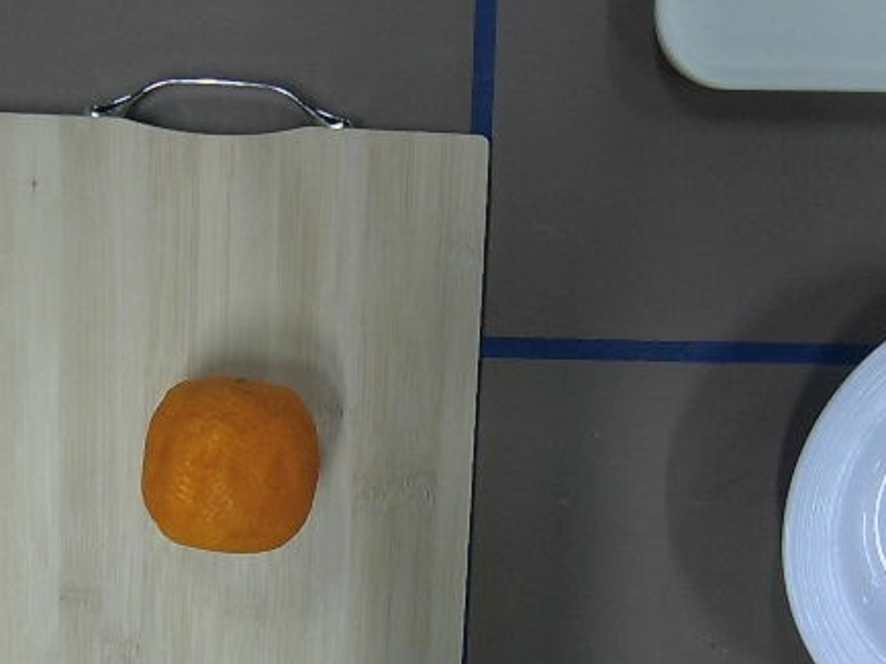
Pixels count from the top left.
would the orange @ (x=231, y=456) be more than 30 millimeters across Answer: yes
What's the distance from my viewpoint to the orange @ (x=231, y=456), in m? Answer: Relative to the camera, the orange @ (x=231, y=456) sits at a depth of 0.370 meters.
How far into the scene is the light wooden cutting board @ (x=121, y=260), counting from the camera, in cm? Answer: In camera coordinates, the light wooden cutting board @ (x=121, y=260) has a depth of 42.5 centimeters.
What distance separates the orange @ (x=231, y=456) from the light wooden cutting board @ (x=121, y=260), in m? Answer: The segment joining the orange @ (x=231, y=456) and the light wooden cutting board @ (x=121, y=260) has a length of 0.117 meters.
